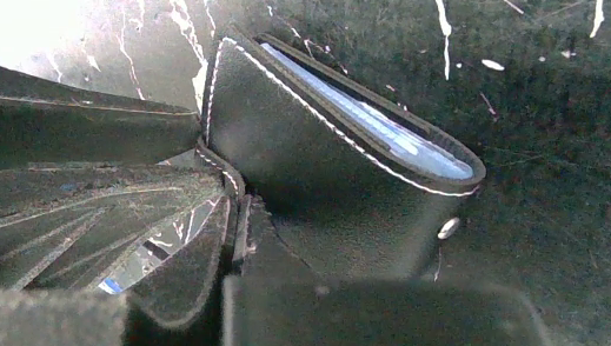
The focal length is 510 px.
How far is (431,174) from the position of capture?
112 millimetres

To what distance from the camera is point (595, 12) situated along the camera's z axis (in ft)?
0.302

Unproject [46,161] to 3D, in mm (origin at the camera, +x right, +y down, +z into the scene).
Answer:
(-72, -3, 137)

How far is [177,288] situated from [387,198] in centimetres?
5.5

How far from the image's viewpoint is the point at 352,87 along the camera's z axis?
13.0 centimetres

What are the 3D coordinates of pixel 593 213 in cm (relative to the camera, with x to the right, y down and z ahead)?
(6.0, 0.8, 11.0)

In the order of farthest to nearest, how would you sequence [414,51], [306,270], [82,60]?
[82,60] → [414,51] → [306,270]

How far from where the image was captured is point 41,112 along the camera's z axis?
127mm

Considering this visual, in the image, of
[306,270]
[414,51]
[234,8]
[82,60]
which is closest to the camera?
[306,270]

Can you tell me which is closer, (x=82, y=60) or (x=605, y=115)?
(x=605, y=115)

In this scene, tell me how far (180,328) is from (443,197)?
3.12 inches

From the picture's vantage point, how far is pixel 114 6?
0.599ft

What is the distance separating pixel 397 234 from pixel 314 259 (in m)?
0.031

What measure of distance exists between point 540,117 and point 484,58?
17 millimetres

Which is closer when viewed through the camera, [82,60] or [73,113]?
[73,113]

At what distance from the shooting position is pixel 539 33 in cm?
9.9

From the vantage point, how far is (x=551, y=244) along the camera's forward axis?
0.394 ft

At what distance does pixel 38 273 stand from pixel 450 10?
0.115 m

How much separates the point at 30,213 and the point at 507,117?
10.6 cm

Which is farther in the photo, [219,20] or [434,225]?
[219,20]

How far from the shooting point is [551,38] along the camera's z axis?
0.098 metres

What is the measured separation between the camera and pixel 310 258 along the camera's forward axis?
143mm

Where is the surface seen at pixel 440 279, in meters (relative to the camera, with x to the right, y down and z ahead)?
(0.037, 0.029, 0.146)
